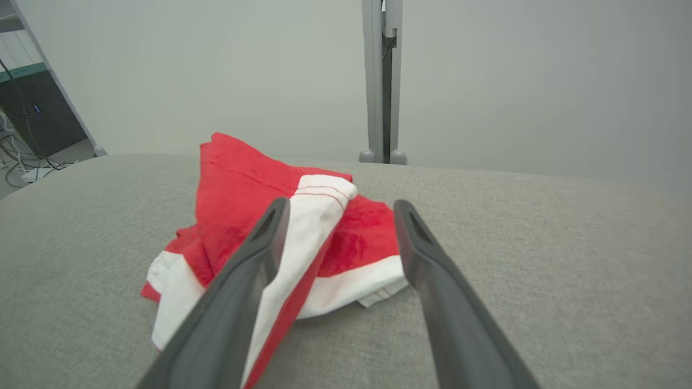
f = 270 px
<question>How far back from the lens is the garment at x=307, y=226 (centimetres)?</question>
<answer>13.7 cm</answer>
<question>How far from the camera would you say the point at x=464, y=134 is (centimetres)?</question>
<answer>57.8 cm</answer>
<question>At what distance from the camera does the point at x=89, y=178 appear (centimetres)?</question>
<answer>40.9 cm</answer>
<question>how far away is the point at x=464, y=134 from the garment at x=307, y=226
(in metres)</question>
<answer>0.543 m</answer>
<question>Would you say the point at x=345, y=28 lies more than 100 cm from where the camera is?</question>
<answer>no</answer>
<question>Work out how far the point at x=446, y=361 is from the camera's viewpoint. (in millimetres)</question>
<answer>61 mm</answer>
